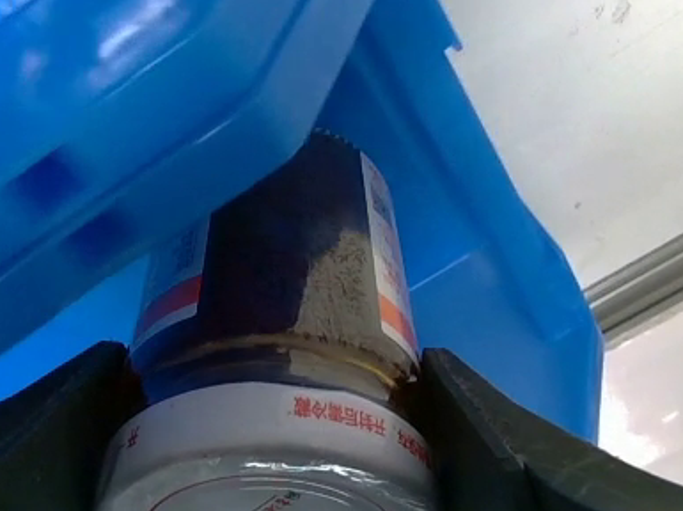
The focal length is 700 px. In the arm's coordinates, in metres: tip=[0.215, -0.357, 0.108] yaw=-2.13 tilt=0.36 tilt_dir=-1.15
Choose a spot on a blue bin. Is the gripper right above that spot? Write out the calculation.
Blue bin: pixel (139, 86)
Spot straight below the gripper: (272, 361)
Error right in the picture ≈ -0.019 m
Error up in the picture ≈ 0.068 m
Picture right, in the arm's axes = (cos(yaw), sin(yaw)) = (cos(-2.13), sin(-2.13)) = (-0.531, -0.848)
Picture up, in the arm's axes = (-sin(yaw), cos(yaw)) = (0.848, -0.531)
Move = error right × picture right + error up × picture up = -0.019 × (-0.531, -0.848) + 0.068 × (0.848, -0.531) = (0.068, -0.020) m
New position = tip + move = (0.215, -0.357) + (0.068, -0.020) = (0.283, -0.377) m
Length of the move = √(0.068² + (-0.020)²) = 0.071 m
Lined up (within 0.02 m)? 0.071 ≥ 0.02, so no
